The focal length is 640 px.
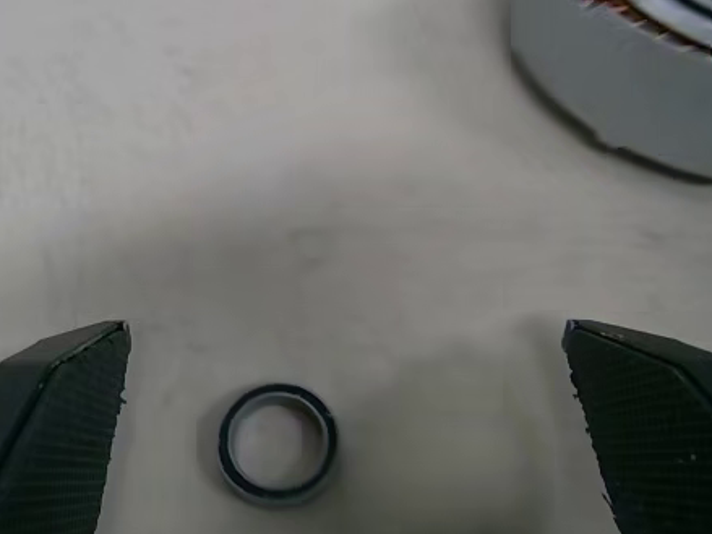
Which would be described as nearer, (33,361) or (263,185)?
(33,361)

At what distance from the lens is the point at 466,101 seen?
152 mm

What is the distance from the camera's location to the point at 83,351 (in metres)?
0.081

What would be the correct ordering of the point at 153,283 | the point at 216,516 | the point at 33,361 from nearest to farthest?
1. the point at 33,361
2. the point at 216,516
3. the point at 153,283

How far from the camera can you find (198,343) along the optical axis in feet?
0.372

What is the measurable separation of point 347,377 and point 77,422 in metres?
0.049

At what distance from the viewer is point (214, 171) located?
136mm

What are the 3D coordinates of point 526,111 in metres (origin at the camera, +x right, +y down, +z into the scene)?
(0.039, -0.036, 0.152)

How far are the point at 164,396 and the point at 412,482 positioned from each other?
0.144 ft

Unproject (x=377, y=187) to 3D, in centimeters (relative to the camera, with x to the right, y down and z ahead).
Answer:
(0.4, -1.7, 13.6)

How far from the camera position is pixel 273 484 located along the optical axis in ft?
0.327

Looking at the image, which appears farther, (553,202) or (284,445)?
(553,202)

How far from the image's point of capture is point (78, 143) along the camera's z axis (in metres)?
0.138

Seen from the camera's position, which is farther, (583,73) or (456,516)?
(583,73)

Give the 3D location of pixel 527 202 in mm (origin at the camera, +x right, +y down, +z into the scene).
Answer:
(35, -13, 137)

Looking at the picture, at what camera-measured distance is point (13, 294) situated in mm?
116

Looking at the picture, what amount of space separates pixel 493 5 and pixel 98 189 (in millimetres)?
111

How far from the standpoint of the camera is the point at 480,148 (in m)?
0.144

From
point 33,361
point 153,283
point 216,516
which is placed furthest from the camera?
point 153,283

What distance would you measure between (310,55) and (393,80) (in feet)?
0.070

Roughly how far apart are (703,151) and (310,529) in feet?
0.355

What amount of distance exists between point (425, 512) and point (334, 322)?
0.036 metres

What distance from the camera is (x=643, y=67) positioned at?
0.132 metres
